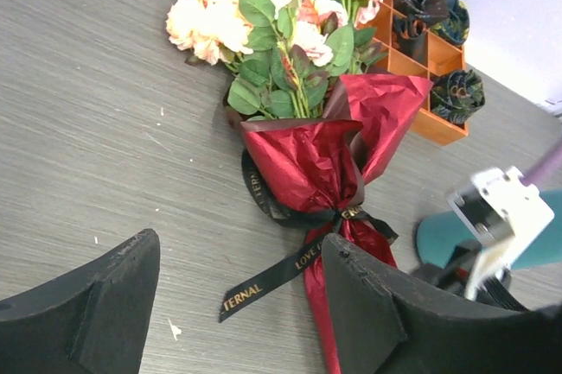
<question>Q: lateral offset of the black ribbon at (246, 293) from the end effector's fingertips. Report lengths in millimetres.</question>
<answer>4mm to the right.</answer>
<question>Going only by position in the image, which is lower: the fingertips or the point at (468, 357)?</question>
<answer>The point at (468, 357).</answer>
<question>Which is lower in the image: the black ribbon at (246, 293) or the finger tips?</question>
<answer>The black ribbon at (246, 293).</answer>
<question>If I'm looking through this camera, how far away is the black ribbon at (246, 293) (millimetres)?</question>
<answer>422mm.</answer>
